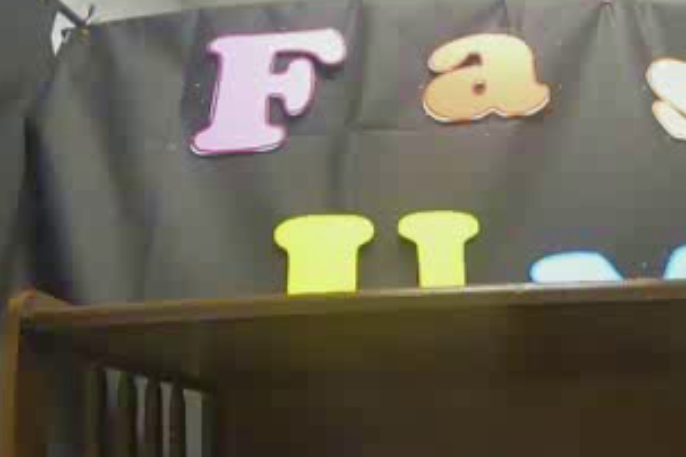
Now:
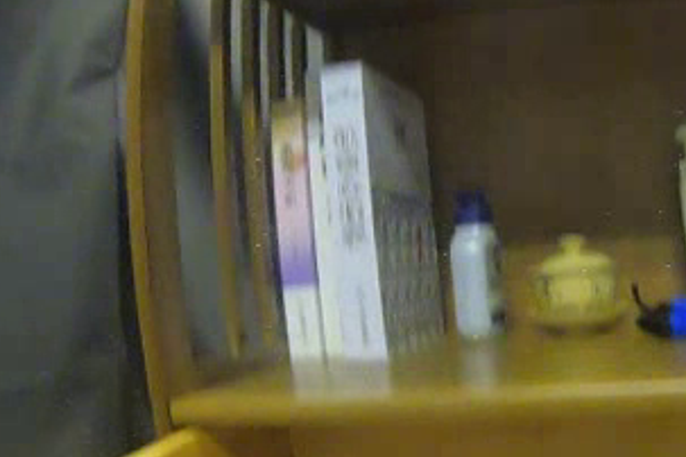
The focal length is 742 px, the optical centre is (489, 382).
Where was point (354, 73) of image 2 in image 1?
out of view
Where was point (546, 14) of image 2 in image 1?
[433, 387]
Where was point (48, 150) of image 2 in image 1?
out of view
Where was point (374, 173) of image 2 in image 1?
out of view
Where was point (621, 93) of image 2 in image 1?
out of view
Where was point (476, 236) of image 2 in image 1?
out of view
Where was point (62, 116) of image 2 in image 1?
out of view
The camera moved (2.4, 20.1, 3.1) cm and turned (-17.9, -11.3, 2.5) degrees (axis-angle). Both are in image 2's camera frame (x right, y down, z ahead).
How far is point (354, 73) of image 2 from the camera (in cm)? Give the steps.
Match in image 1: out of view, so can't triangulate
Estimated depth ≈ 48.9 cm
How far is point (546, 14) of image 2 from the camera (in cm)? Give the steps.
Match in image 1: (433, 387)
Lens distortion: too large to triangulate
Estimated depth ≈ 64.9 cm
